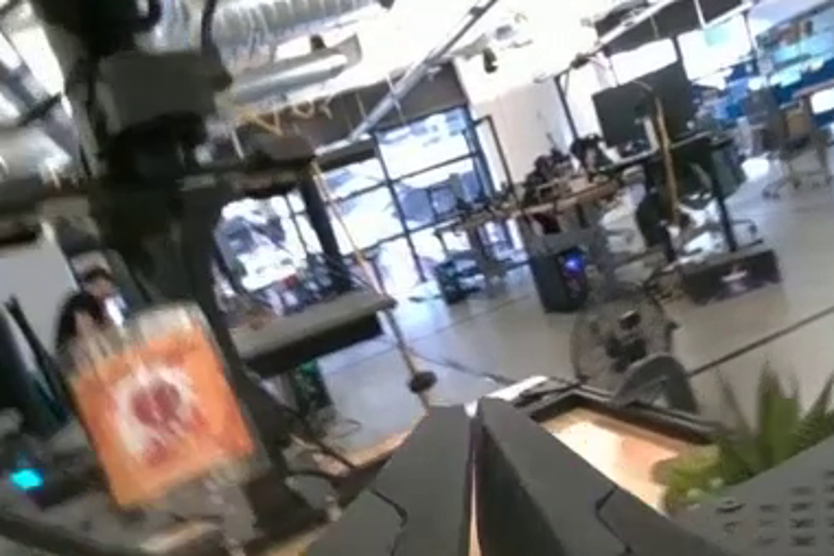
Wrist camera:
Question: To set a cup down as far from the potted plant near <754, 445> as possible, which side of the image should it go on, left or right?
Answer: left

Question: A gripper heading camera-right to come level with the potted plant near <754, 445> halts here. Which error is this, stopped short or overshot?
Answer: stopped short

